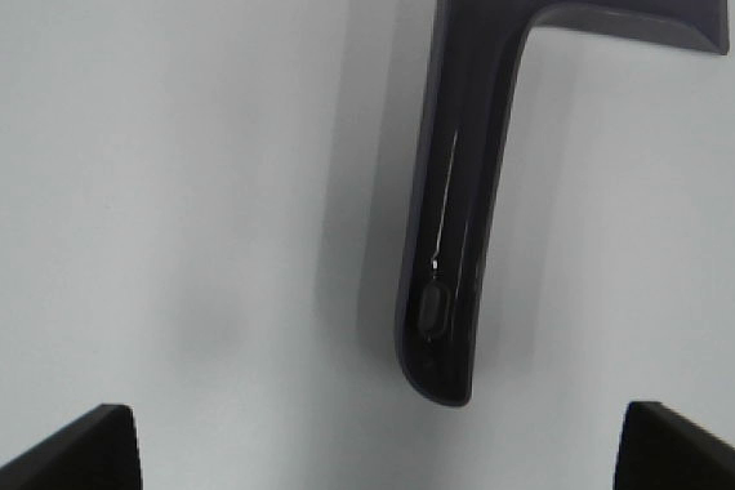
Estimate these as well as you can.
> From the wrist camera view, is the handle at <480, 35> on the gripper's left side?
Nope.
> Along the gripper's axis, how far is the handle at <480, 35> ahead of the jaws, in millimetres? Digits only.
147
